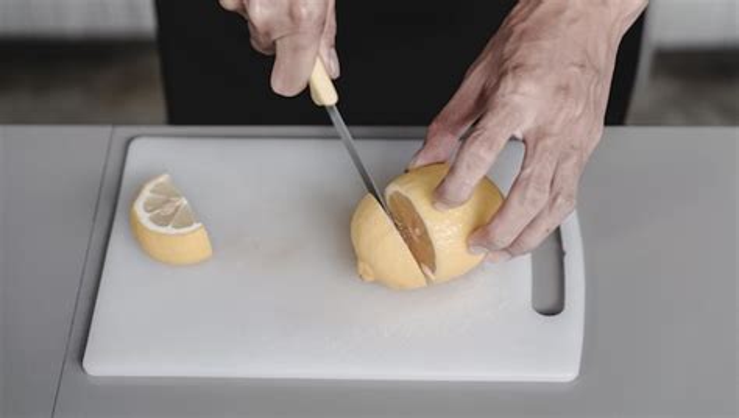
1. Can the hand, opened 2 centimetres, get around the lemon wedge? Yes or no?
no
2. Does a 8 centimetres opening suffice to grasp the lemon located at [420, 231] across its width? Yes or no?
yes
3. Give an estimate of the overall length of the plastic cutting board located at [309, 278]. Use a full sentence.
The true length of the plastic cutting board located at [309, 278], not its pixel size, is 28.9 centimetres.
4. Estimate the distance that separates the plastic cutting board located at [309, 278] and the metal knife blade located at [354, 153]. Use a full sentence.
The estimated distance from the metal knife blade located at [354, 153] to the plastic cutting board located at [309, 278] is 8.1 centimetres.
